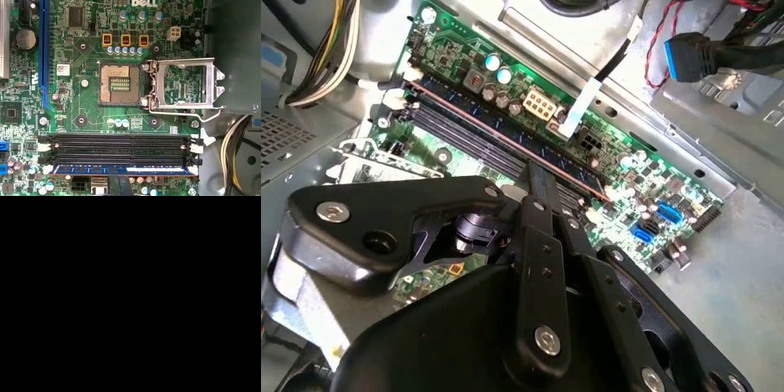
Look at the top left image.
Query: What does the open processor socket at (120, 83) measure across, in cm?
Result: 4.1 cm
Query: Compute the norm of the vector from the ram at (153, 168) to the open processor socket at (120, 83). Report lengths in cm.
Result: 9.1 cm
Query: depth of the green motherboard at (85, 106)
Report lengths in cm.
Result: 22.9 cm
